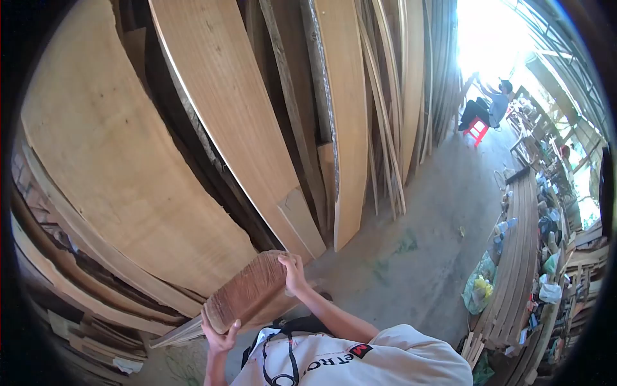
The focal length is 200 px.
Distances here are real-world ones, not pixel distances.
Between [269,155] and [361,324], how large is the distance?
640mm

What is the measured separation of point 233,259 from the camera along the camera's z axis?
1.031 m

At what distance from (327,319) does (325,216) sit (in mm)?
1014

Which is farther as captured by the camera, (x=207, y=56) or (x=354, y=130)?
(x=354, y=130)

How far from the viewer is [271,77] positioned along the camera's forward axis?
63.6 cm

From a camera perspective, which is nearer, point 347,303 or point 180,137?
point 180,137

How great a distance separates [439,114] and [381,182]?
50.41 inches

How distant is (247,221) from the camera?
106.1cm

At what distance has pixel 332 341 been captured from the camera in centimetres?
29.1

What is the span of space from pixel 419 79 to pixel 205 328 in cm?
170.5

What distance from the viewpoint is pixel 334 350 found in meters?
0.253

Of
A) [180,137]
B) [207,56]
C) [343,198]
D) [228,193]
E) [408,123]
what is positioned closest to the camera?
[207,56]

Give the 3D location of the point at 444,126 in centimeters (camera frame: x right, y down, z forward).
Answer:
(181.4, -89.7, 220.2)

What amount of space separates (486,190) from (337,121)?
2365 millimetres

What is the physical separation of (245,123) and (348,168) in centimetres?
59.4

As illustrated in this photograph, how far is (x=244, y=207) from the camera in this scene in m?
0.980

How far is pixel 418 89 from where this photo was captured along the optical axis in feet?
3.771

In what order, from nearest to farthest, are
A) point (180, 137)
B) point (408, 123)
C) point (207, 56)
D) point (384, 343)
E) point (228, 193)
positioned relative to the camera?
1. point (384, 343)
2. point (207, 56)
3. point (180, 137)
4. point (228, 193)
5. point (408, 123)

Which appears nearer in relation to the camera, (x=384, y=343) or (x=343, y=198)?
(x=384, y=343)

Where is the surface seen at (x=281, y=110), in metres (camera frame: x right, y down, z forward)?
(-0.125, -0.311, 0.707)

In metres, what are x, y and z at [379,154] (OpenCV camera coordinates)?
(0.581, -0.331, 1.671)

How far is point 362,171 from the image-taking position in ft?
3.751

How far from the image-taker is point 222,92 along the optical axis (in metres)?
0.486
